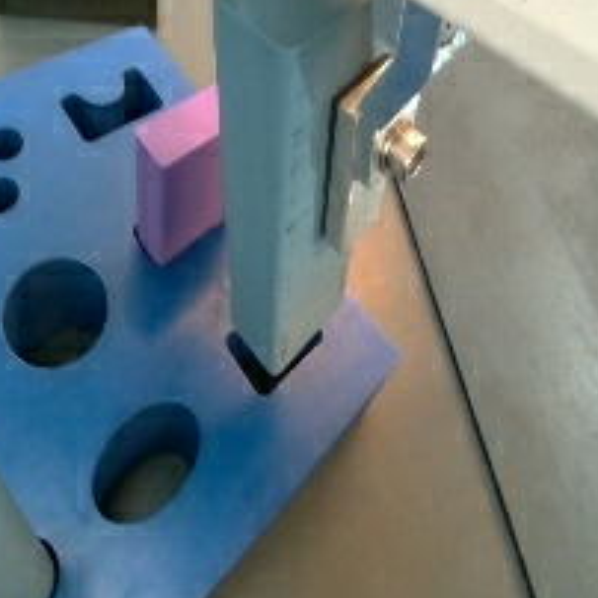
how much behind pixel [72, 72] is pixel [421, 306]
Answer: 6.1 centimeters.
camera to pixel [176, 575] distance pls
Answer: 17.0 centimeters.
Is pixel [498, 78] at a shallower depth than pixel [170, 543]?
Answer: No.
the depth at pixel [572, 140]?
Answer: 30.3 centimeters.
How long would a straight line from pixel [572, 140] to pixel [498, 78] be?
Answer: 6.7 centimeters.
